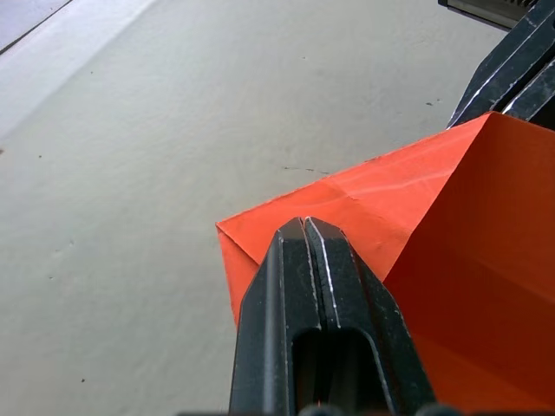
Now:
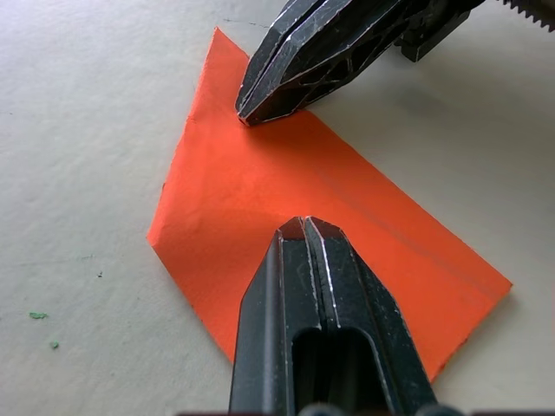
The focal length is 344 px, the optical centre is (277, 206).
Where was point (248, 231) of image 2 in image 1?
out of view
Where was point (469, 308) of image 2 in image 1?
out of view
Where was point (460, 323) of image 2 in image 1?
out of view
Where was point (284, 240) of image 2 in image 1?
on the gripper
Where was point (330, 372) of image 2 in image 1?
on the gripper
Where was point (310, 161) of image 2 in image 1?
hidden
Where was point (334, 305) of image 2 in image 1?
on the gripper
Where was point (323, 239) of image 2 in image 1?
on the gripper
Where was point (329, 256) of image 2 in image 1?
on the gripper
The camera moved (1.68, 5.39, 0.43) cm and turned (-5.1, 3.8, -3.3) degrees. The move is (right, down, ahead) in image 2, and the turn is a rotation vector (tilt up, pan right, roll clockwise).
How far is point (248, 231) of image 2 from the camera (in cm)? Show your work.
Same point in image 1: out of view, so can't triangulate
Depth by eye ≈ 9.5 cm
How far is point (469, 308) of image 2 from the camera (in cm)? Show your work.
Same point in image 1: out of view, so can't triangulate
Depth by eye ≈ 9.6 cm
